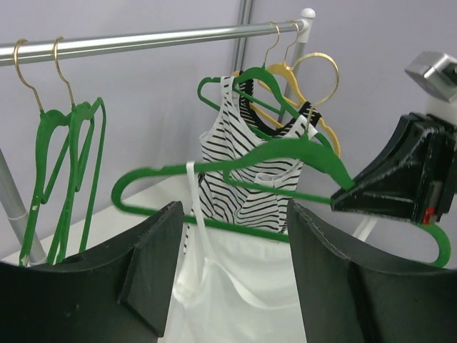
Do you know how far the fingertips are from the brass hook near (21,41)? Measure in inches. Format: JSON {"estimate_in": 11.5}
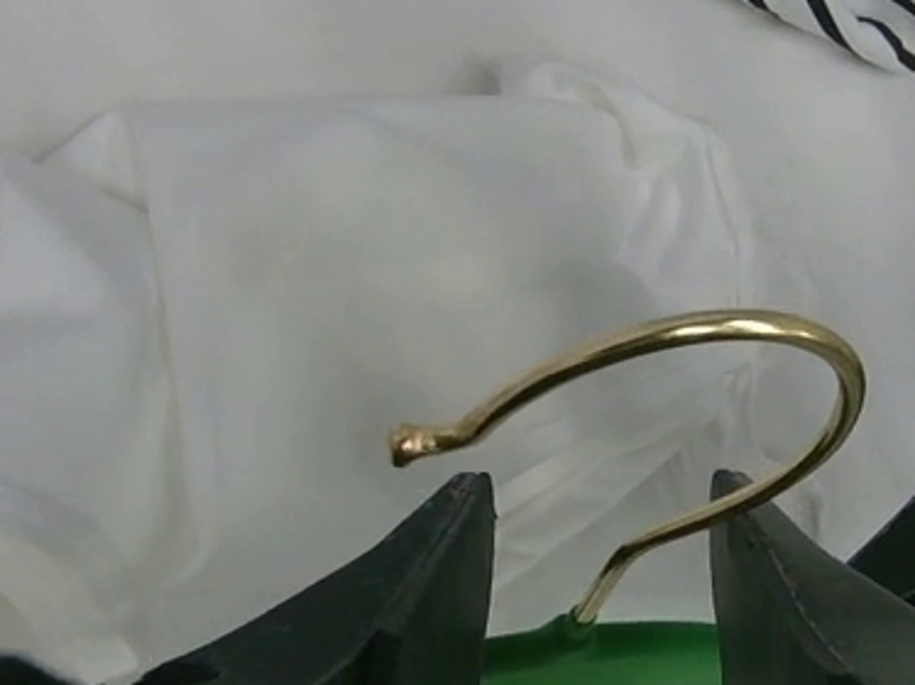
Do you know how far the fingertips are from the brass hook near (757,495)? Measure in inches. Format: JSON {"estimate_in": 1.1}
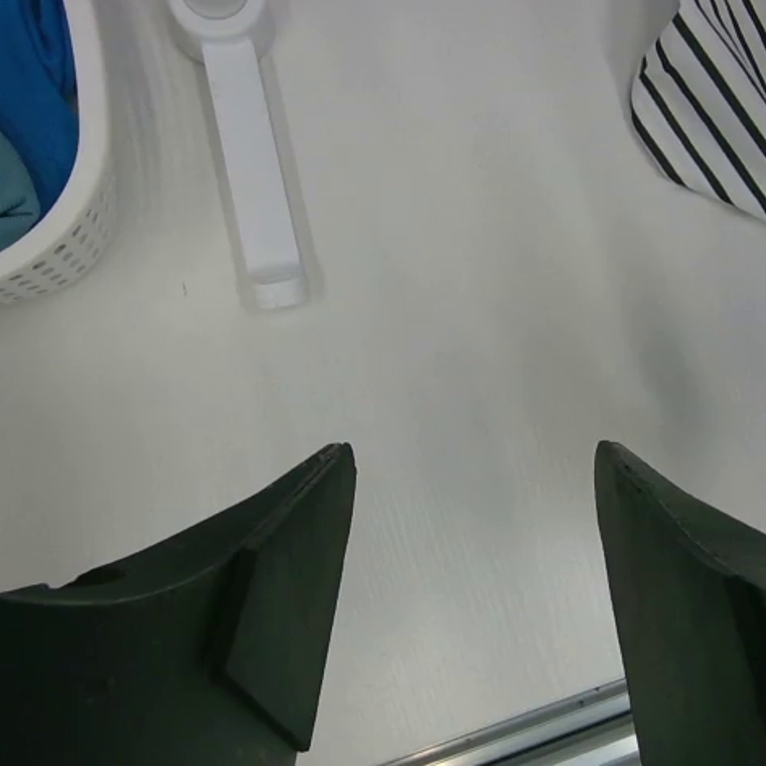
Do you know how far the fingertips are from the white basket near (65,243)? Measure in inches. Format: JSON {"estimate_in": 9.7}
